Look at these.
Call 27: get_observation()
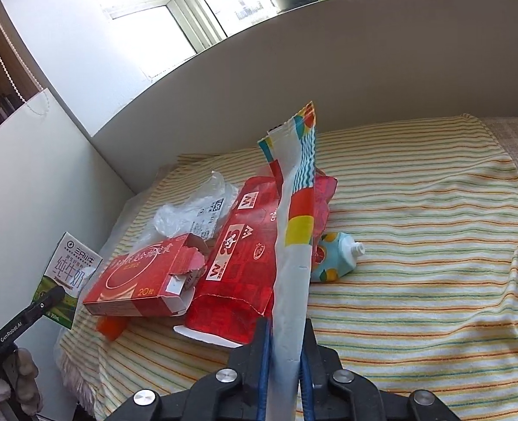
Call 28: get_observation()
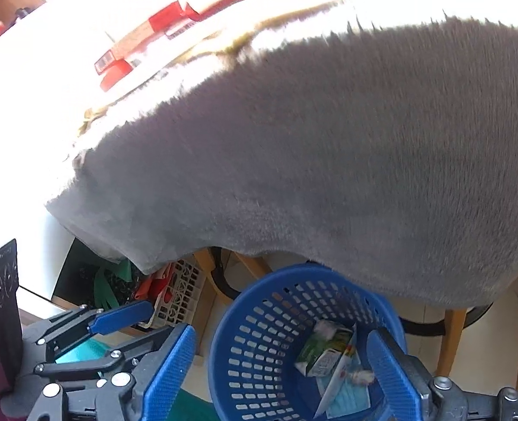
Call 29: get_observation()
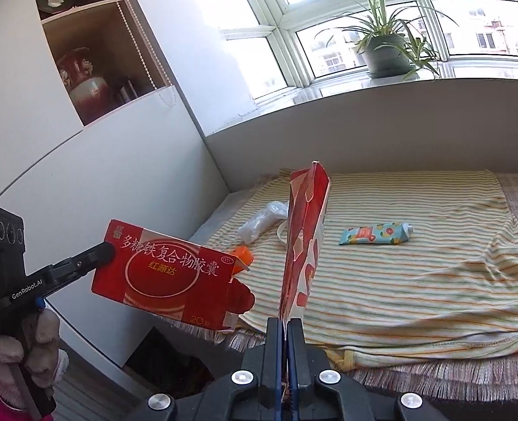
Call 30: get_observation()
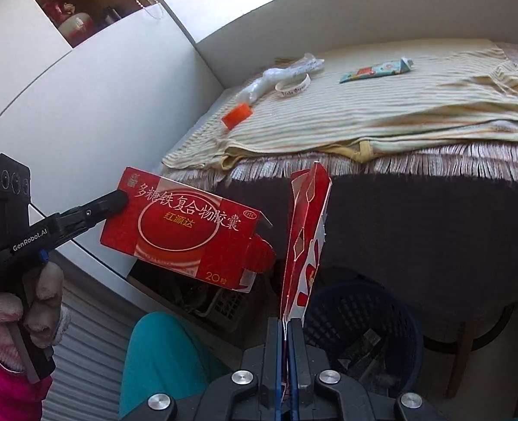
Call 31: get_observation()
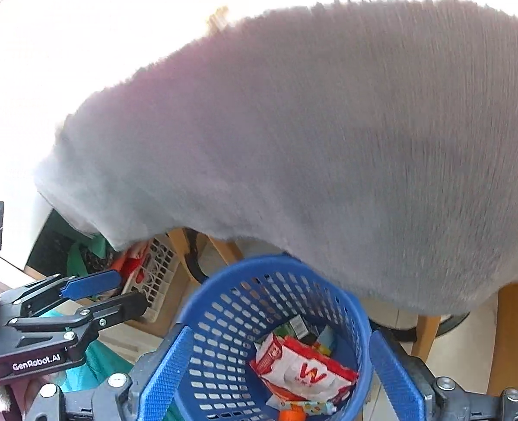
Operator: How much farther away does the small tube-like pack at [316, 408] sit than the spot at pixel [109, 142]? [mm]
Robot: About 145 mm
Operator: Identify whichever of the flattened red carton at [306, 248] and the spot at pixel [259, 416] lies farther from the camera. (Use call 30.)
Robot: The flattened red carton at [306, 248]
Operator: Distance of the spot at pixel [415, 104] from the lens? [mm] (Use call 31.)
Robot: About 81 mm
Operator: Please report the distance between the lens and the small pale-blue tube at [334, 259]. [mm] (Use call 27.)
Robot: About 182 mm
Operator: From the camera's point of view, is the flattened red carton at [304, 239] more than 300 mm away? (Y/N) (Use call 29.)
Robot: N
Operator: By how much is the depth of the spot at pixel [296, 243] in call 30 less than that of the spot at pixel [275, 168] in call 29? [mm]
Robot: 595 mm
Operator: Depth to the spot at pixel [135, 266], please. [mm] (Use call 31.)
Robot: About 677 mm
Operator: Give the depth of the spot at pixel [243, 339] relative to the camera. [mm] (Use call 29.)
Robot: About 300 mm
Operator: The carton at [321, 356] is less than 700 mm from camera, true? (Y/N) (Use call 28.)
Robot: Y
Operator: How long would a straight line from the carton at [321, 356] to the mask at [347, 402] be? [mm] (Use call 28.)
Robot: About 101 mm
